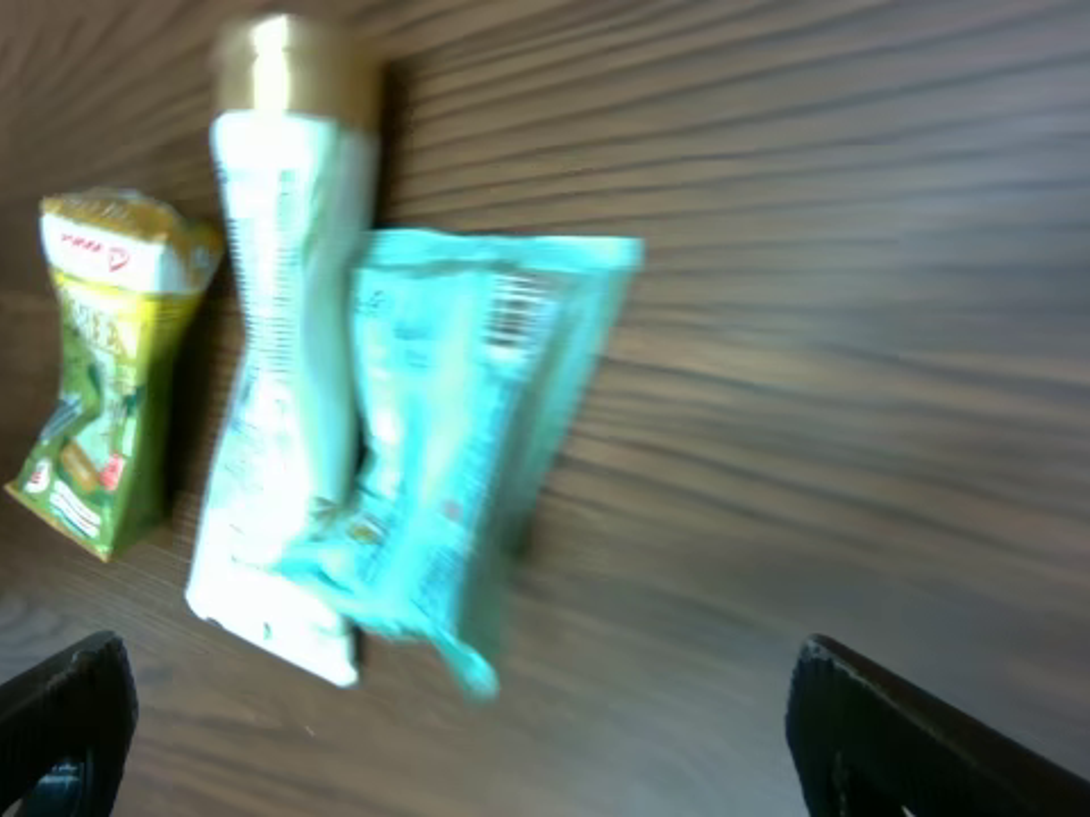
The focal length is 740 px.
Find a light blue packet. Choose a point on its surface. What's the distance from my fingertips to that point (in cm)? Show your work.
Where the fingertips would meet: at (454, 675), depth ~ 9.5 cm
Light blue packet: at (487, 309), depth ~ 20.0 cm
Ahead = object depth - fingertip depth = 20.0 - 9.5 = 10.5 cm
Right of the fingertips ~ 0.9 cm
Down from the fingertips ~ -6.1 cm
Straight-line distance = sqrt(ahead**2 + right**2 + down**2) = sqrt(10.5**2 + 0.9**2 + (-6.1)**2) = 12.2 cm
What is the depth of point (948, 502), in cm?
16.8
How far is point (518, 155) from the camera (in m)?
0.22
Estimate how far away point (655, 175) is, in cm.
19.8
